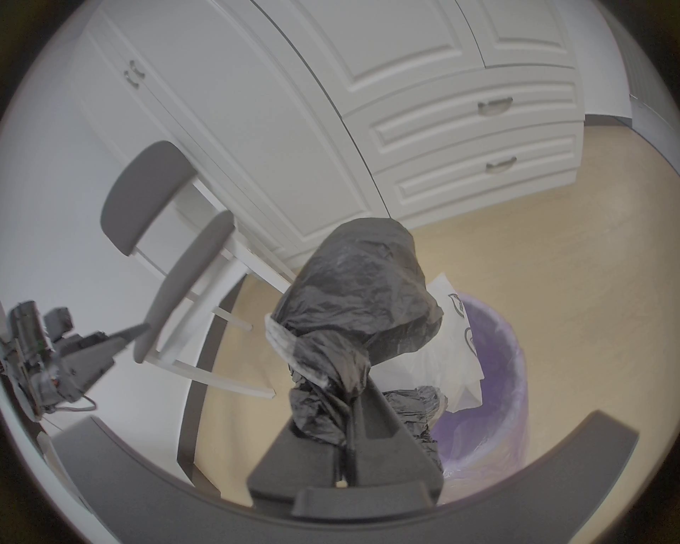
Estimate the real-world distance between the spot at (453,188) and the spot at (283,106).
(A) 21.2 inches (B) 36.9 inches
Answer: (A) 21.2 inches
what is distance of the spot at (430,148) to the camera
(A) 9.1 inches (B) 5.2 inches (C) 16.2 inches
Answer: (C) 16.2 inches
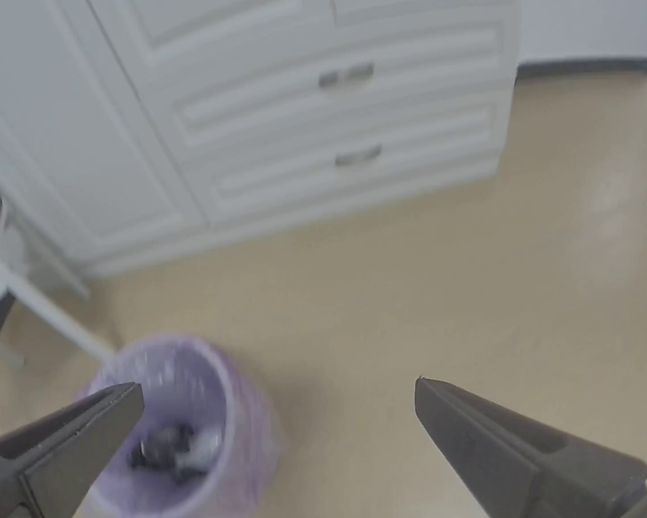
Estimate the real-world distance between the spot at (130,144) and the spot at (76,313).
(A) 23.6 inches (B) 44.8 inches (C) 85.2 inches
Answer: (A) 23.6 inches
what is distance of the spot at (430,257) to the camera
(A) 25.6 inches (B) 41.4 inches (C) 15.8 inches (D) 66.9 inches
Answer: (A) 25.6 inches
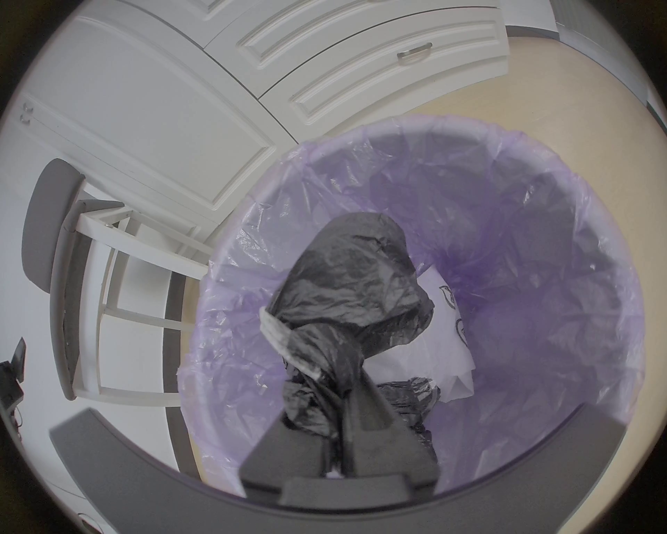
Estimate the real-world distance between the spot at (207,142) and the spot at (181,343).
(A) 22.4 inches (B) 35.9 inches
Answer: (B) 35.9 inches
what is distance of the spot at (324,185) to the camera
(A) 39.6 inches (B) 4.3 inches (C) 18.8 inches (D) 8.9 inches
Answer: (B) 4.3 inches
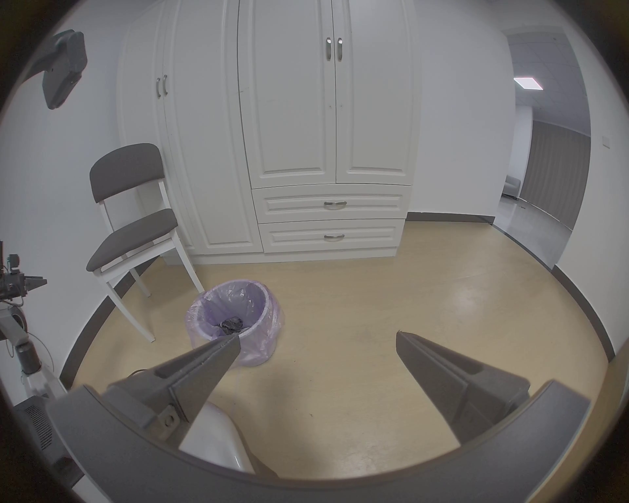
Estimate the real-world distance between the spot at (441,194) and the spot at (207,274).
(A) 37.7 inches (B) 78.0 inches
Answer: (B) 78.0 inches
what is distance of the spot at (441,194) to the camera
(A) 157.1 inches (B) 89.8 inches (C) 51.3 inches
Answer: (C) 51.3 inches
